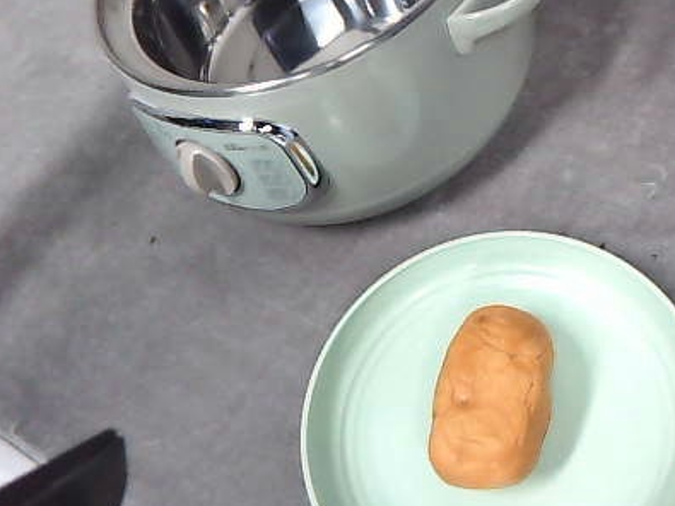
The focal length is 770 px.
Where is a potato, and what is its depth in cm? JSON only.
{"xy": [491, 397], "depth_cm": 34.6}
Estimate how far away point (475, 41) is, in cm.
39.1
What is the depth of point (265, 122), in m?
0.39
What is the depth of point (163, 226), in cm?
52.9
